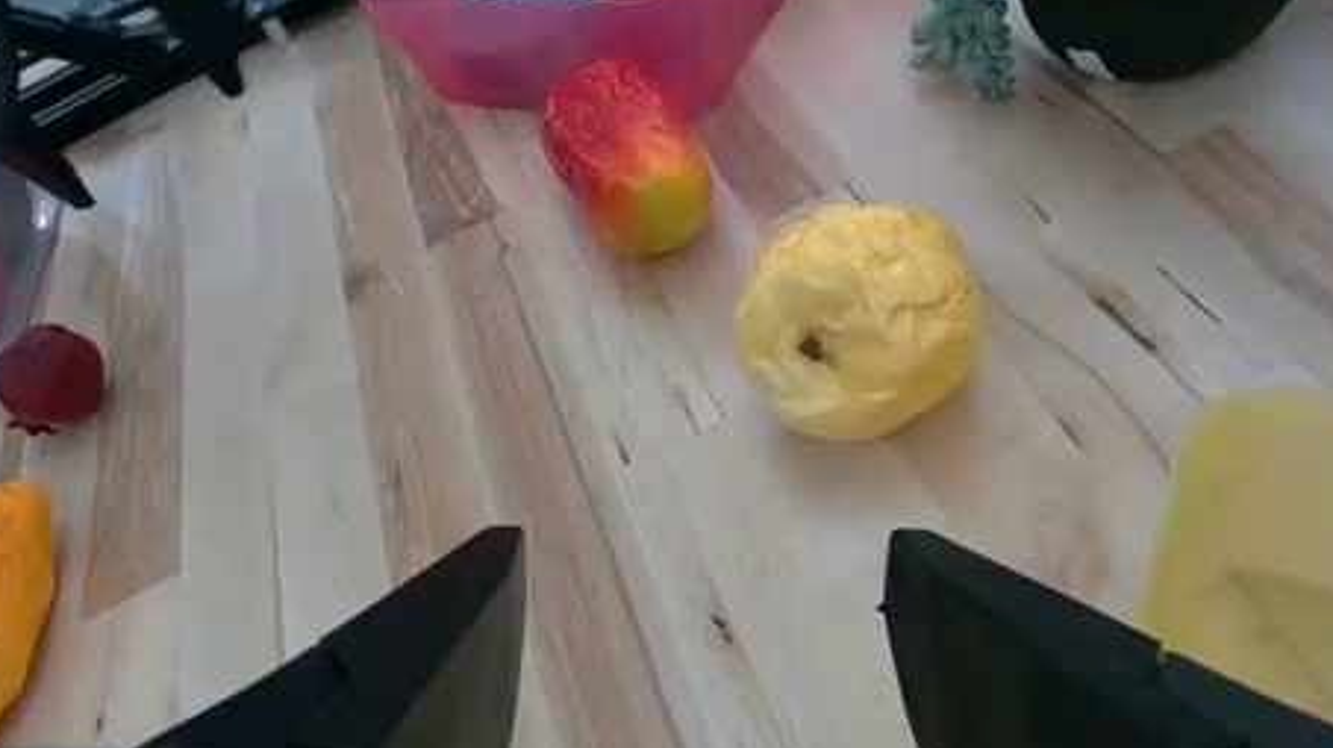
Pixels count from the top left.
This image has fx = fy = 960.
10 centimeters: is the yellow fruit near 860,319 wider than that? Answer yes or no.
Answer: no
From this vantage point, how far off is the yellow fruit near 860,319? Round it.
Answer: 26 centimeters
